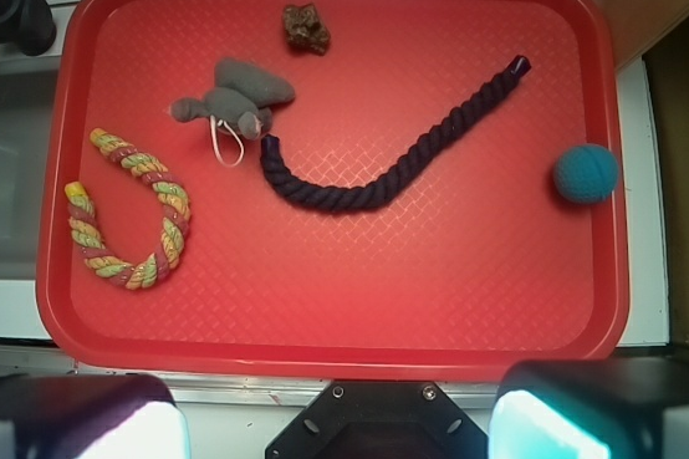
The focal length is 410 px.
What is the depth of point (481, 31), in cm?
30.1
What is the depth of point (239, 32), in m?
0.302
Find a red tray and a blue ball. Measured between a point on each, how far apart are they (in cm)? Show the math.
Red tray: at (331, 320), depth: about 28.1 cm
Blue ball: at (585, 174), depth: about 25.5 cm
Gap in the image plane: about 18.8 cm
Depth gap = 28.1 - 25.5 = 2.6 cm
Total distance = sqrt(gap in the image plane^2 + depth gap^2) = sqrt(18.8^2 + 2.6^2) = 19.0 cm
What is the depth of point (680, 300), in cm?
27.7
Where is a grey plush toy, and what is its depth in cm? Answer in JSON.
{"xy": [236, 95], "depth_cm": 26.4}
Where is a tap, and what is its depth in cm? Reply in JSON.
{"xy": [3, 15], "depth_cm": 27.3}
